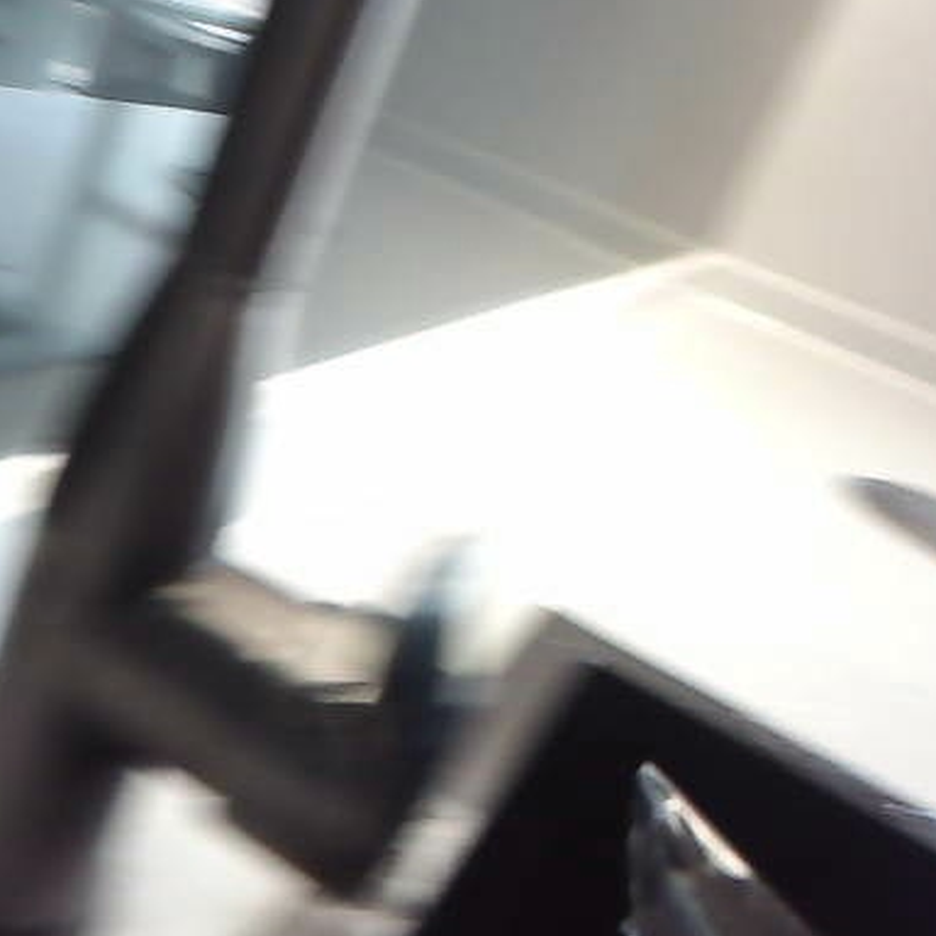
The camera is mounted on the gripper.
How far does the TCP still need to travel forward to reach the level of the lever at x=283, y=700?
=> Along the tool axis, the lever at x=283, y=700 sits beyond the tool tip by 2.6 inches.
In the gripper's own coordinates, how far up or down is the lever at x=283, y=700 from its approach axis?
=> The up/down move of the end effector in its own frame that lines it up with the lever at x=283, y=700 is 2.1 inches down.
